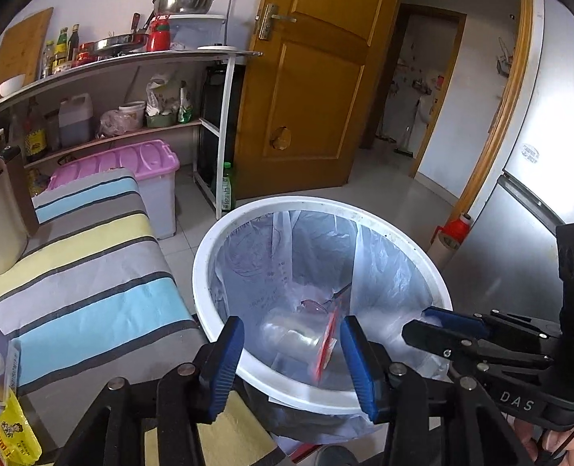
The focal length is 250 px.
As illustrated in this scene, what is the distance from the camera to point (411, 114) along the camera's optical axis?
291.2cm

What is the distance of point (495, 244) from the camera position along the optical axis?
0.477 m

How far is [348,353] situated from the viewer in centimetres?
9.5

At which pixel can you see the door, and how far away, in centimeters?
(313, 97), 109.6 centimeters

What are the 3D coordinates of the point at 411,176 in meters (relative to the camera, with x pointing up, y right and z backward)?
(0.619, 1.299, -2.317)

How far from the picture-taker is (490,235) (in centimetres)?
48.8

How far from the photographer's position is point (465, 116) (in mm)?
1617

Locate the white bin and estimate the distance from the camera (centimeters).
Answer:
(205,258), 19.3 centimeters

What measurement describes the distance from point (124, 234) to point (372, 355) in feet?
0.765

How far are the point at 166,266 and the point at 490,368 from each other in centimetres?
23.7

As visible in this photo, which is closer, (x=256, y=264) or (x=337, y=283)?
(x=256, y=264)

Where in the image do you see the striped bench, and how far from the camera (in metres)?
(96, 266), 0.167 metres

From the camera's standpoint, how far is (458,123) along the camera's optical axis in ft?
5.602

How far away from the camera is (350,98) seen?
1207mm

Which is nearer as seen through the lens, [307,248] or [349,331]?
[349,331]

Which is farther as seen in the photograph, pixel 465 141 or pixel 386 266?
pixel 465 141

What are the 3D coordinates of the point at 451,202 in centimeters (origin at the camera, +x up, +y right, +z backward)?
(33.9, 159.7, -201.0)

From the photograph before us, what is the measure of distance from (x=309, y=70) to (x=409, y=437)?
49.62 inches

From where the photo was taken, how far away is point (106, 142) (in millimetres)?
791

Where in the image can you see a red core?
(326, 345)

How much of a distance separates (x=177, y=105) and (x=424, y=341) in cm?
117.6
